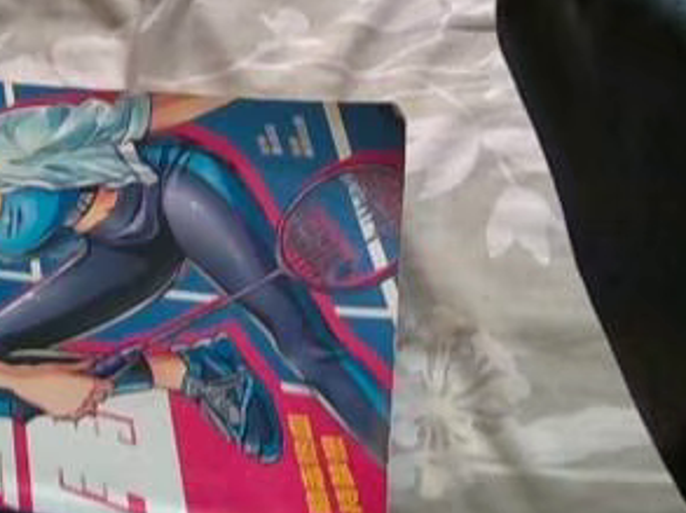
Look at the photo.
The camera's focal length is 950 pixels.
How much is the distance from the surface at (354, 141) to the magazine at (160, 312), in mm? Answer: 87 mm
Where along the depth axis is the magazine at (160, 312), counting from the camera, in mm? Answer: 284 mm
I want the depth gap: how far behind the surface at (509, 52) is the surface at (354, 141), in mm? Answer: 217 mm
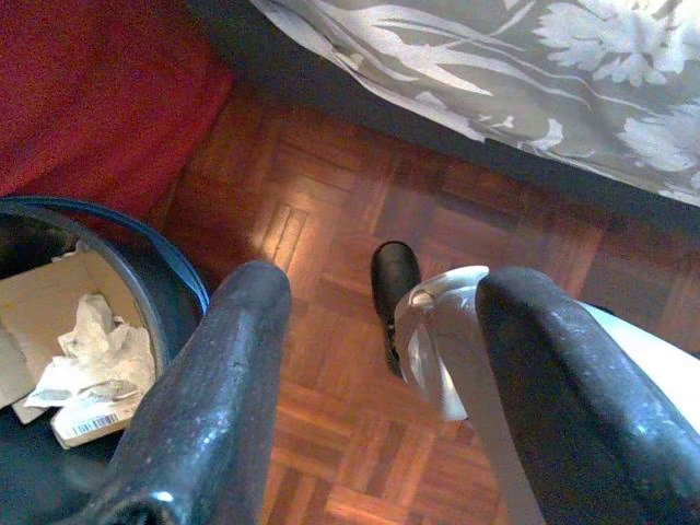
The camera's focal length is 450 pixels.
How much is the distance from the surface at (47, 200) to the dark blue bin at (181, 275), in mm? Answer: 136 mm
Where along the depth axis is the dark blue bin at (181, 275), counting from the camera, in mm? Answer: 455 mm
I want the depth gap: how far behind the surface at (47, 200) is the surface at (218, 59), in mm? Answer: 160 mm
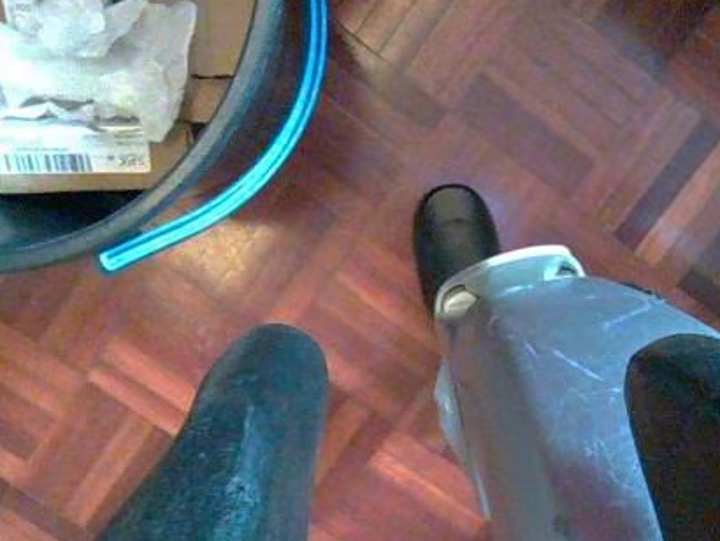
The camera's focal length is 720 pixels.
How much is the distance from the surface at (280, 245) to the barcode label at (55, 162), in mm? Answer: 215 mm
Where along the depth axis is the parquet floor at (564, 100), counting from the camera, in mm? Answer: 590 mm
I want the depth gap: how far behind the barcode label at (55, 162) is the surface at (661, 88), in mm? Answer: 149 mm
